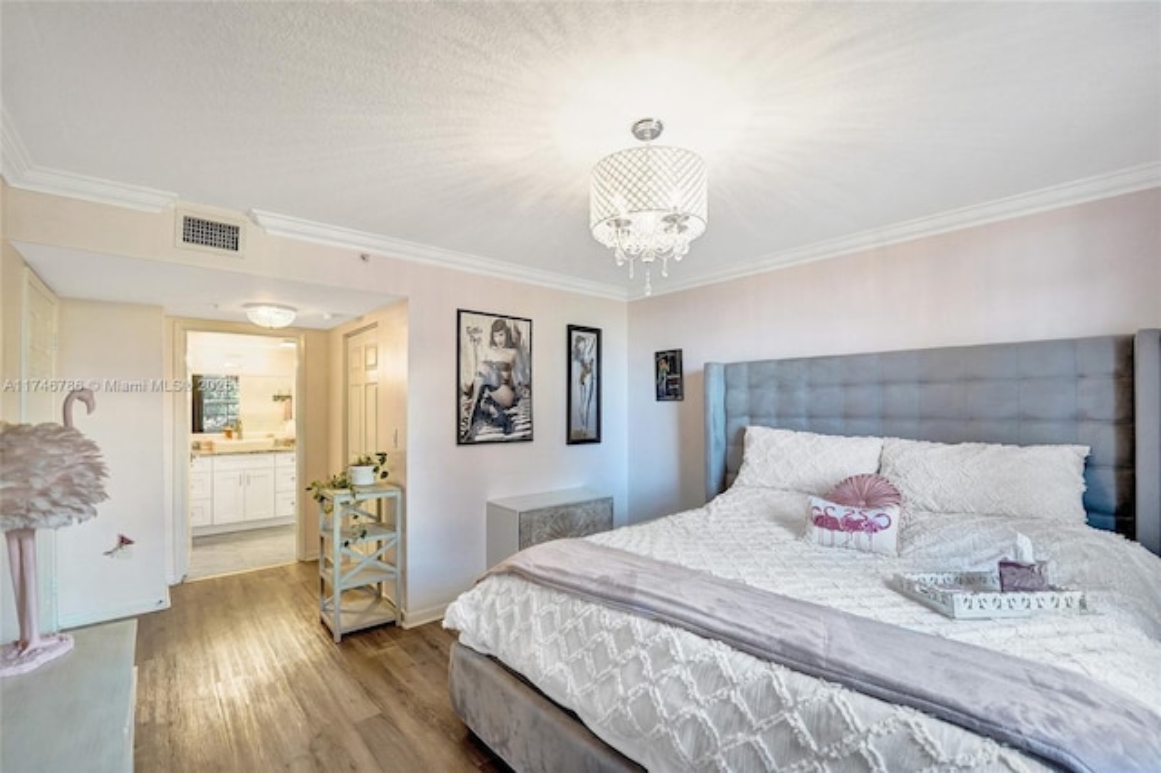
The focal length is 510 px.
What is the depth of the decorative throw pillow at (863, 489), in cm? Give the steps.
Opposite edges: (823, 496), (899, 491)
Real size ≈ 35.4 cm
Size in the image = √((899 − 823)² + (496 − 491)²) = 76 px
Distance from the camera = focal length × real size ÷ size in the image = 510 × 35.4 ÷ 76 = 237.6 cm
